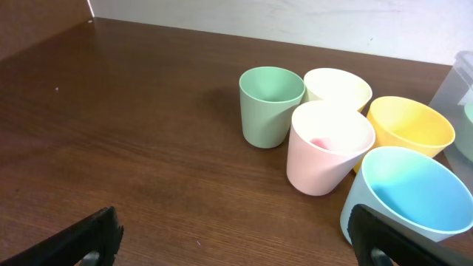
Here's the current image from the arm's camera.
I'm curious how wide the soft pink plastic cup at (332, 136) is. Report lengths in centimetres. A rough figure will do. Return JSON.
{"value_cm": 10}
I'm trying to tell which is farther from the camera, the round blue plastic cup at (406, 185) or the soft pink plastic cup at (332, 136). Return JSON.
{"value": "soft pink plastic cup"}
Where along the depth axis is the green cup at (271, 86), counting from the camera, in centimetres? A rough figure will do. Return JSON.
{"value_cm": 31}
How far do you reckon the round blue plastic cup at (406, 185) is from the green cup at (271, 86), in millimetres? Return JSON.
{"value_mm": 182}
